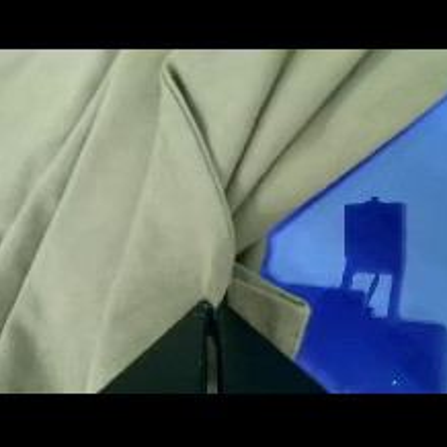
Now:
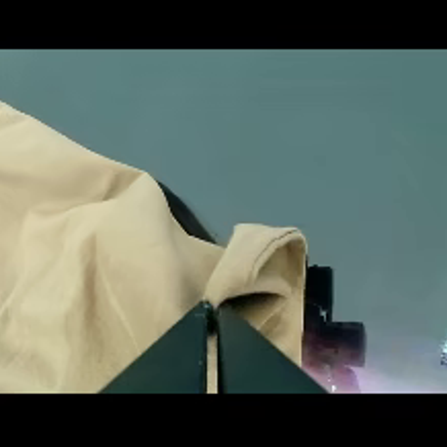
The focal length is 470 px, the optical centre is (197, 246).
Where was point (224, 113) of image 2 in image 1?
out of view
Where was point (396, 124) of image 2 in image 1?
out of view
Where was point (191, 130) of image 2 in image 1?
out of view
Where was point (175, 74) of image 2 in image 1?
out of view
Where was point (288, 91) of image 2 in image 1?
out of view
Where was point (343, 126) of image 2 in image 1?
out of view
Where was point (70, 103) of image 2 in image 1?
out of view
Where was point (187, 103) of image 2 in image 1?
out of view
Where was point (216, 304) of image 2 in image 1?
moved
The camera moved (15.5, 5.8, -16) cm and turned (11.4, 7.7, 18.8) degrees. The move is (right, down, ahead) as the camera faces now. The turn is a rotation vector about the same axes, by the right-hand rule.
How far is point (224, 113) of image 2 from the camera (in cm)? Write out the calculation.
Same point in image 1: out of view, so can't triangulate
Estimated depth ≈ 31.6 cm
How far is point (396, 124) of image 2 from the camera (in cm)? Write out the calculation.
Same point in image 1: out of view, so can't triangulate
Estimated depth ≈ 29.3 cm
